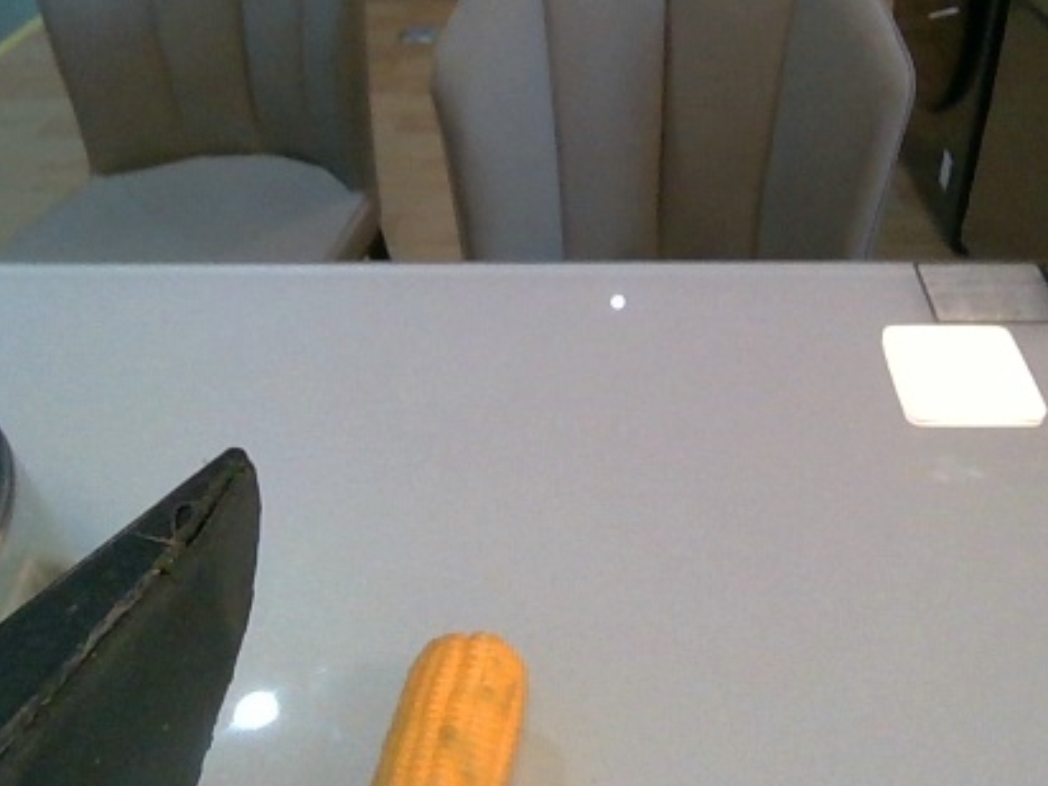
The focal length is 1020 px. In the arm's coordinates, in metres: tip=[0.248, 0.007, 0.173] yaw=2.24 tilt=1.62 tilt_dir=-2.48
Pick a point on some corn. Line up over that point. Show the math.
Corn: pixel (443, 751)
Where the gripper would land: below the image
Error right in the image ≈ -0.071 m
Error up in the image ≈ 0.175 m
Image right, in the arm's axes = (cos(yaw), sin(yaw)) = (cos(2.24), sin(2.24)) = (-0.620, 0.784)
Image up, in the arm's axes = (-sin(yaw), cos(yaw)) = (-0.784, -0.620)
Move = error right * image right + error up * image up = -0.071 * (-0.620, 0.784) + 0.175 * (-0.784, -0.620) = (-0.093, -0.164) m
Goal = tip + move = (0.248, 0.007) + (-0.093, -0.164) = (0.155, -0.157) m
Length of the move = sqrt((-0.093)^2 + (-0.164)^2) = 0.189 m
Lined up already (within 0.02 m)? 0.189 >= 0.02, so no
